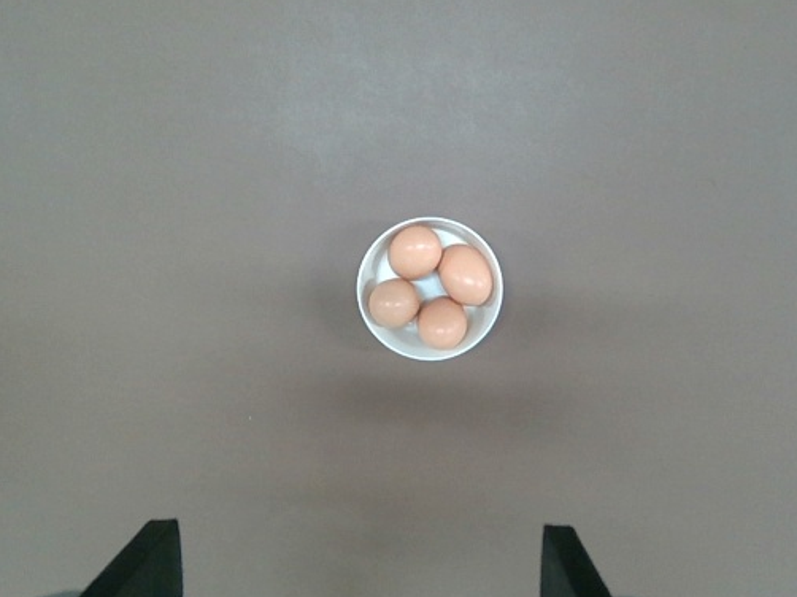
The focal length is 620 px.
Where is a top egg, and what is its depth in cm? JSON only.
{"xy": [415, 248], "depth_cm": 49.7}
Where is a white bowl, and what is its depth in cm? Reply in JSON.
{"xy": [405, 342], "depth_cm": 52.3}
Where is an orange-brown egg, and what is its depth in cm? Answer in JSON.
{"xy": [464, 272], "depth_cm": 50.2}
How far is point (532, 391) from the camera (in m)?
0.569
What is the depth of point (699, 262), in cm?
54.0
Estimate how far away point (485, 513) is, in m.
0.597
